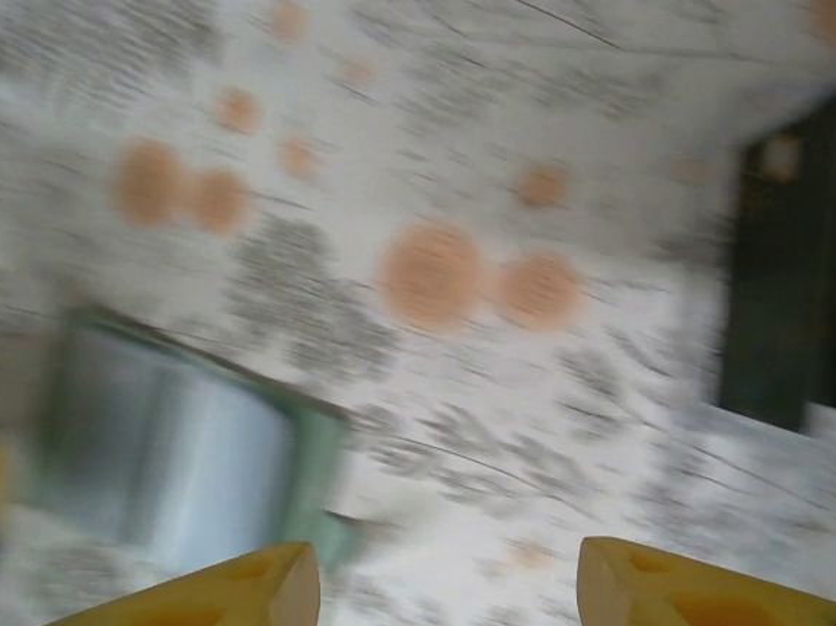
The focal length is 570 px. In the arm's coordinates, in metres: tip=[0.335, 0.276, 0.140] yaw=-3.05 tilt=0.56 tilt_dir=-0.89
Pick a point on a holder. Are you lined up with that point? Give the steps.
Holder: at (191, 444)
Where the gripper would land: (555, 451)
Offset right in the image ≈ -0.156 m
Offset up in the image ≈ -0.002 m
Image right, in the arm's axes = (cos(yaw), sin(yaw)) = (cos(-3.05), sin(-3.05)) = (-0.996, -0.091)
Image up, in the arm's axes = (-sin(yaw), cos(yaw)) = (0.091, -0.996)
Move = offset right * image right + offset up * image up = -0.156 * (-0.996, -0.091) + (-0.002) * (0.091, -0.996) = (0.155, 0.016) m
Target = tip + move = (0.335, 0.276) + (0.155, 0.016) = (0.490, 0.292) m
Length of the move = sqrt(0.155^2 + 0.016^2) = 0.156 m
Lined up (within 0.02 m)? 0.156 >= 0.02, so no
